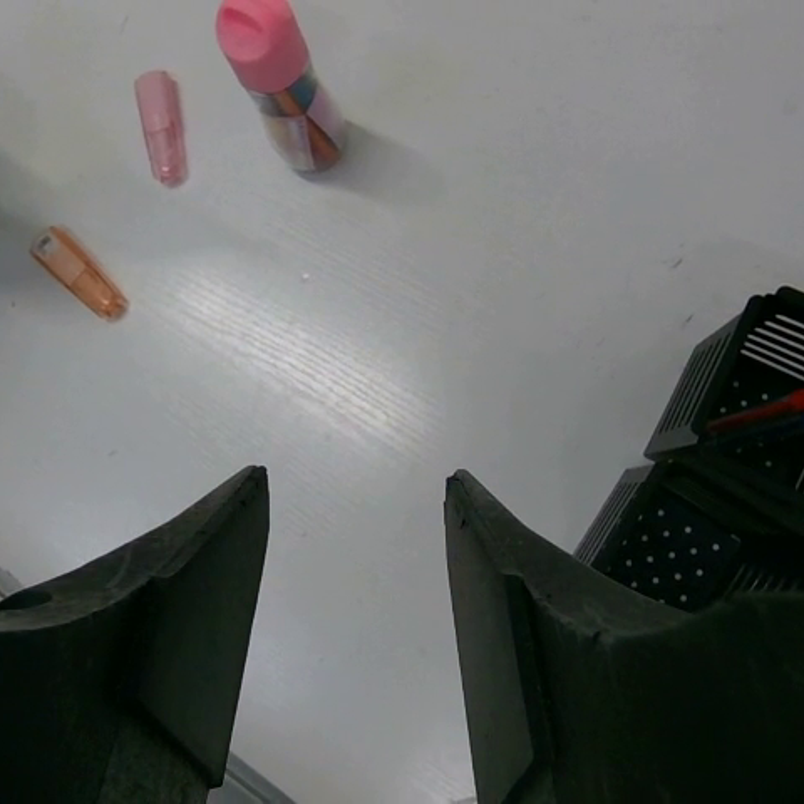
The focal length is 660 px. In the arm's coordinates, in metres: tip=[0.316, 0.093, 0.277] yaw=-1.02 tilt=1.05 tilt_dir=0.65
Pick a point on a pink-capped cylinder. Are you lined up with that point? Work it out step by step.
Pink-capped cylinder: pixel (258, 34)
Where the gripper would land if it went straight down: (444, 502)
Gap right in the picture ≈ -0.078 m
Gap up in the picture ≈ 0.228 m
Picture right, in the arm's axes = (cos(yaw), sin(yaw)) = (cos(-1.02), sin(-1.02)) = (0.523, -0.852)
Picture up, in the arm's axes = (-sin(yaw), cos(yaw)) = (0.852, 0.523)
Move = gap right · picture right + gap up · picture up = -0.078 · (0.523, -0.852) + 0.228 · (0.852, 0.523) = (0.153, 0.186) m
Goal = tip + move = (0.316, 0.093) + (0.153, 0.186) = (0.469, 0.279) m
Length of the move = √(0.153² + 0.186²) = 0.241 m
Lined up (within 0.02 m)? 0.241 ≥ 0.02, so no
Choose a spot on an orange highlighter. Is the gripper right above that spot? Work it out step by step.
Orange highlighter: pixel (57, 250)
Where the gripper would land if it went straight down: (444, 502)
Gap right in the picture ≈ -0.268 m
Gap up in the picture ≈ 0.175 m
Picture right, in the arm's axes = (cos(yaw), sin(yaw)) = (cos(-1.02), sin(-1.02)) = (0.523, -0.852)
Picture up, in the arm's axes = (-sin(yaw), cos(yaw)) = (0.852, 0.523)
Move = gap right · picture right + gap up · picture up = -0.268 · (0.523, -0.852) + 0.175 · (0.852, 0.523) = (0.009, 0.320) m
Goal = tip + move = (0.316, 0.093) + (0.009, 0.320) = (0.325, 0.413) m
Length of the move = √(0.009² + 0.320²) = 0.320 m
Lined up (within 0.02 m)? 0.320 ≥ 0.02, so no
